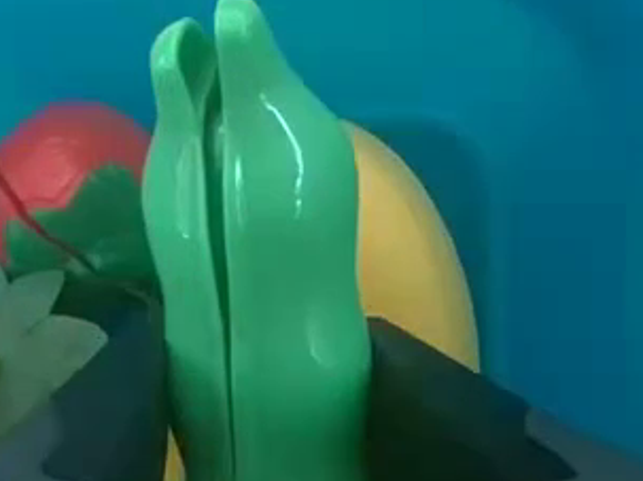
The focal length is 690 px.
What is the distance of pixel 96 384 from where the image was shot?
7.5cm

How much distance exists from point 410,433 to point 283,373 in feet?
0.054

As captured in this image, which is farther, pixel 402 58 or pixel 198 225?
pixel 402 58

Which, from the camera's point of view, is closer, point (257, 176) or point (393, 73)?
point (257, 176)

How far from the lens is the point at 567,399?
0.114 m

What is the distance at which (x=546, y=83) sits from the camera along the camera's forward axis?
0.374 feet

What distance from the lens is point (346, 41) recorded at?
0.378 feet

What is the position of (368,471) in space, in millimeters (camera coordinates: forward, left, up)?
(95, -6, -31)

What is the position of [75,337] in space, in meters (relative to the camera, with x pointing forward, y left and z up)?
(0.115, 0.043, -0.017)

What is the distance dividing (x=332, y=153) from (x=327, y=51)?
0.116 feet

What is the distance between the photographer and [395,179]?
0.403ft

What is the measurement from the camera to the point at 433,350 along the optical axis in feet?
0.307

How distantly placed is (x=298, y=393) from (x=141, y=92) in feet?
0.217

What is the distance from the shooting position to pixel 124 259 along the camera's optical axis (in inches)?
4.74

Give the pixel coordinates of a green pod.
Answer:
(253, 312)

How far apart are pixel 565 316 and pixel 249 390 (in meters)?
0.054

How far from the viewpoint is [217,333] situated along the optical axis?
86mm
